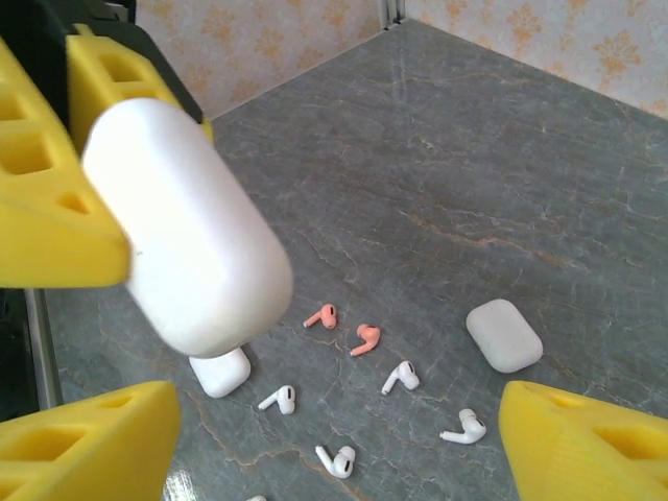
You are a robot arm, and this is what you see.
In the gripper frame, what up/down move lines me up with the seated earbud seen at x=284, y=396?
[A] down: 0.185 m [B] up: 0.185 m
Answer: [A]
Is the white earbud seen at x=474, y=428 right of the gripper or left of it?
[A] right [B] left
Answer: [A]
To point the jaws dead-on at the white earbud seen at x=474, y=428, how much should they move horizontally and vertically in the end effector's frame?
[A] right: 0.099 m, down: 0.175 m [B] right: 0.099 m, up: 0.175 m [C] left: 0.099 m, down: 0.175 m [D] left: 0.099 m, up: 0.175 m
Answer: [A]
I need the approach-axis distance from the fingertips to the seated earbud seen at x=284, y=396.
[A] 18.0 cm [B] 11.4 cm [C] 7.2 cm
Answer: [A]
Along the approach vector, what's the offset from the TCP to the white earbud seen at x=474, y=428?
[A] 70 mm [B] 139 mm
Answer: [B]
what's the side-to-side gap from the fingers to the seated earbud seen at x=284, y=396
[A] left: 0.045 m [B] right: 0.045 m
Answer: [A]
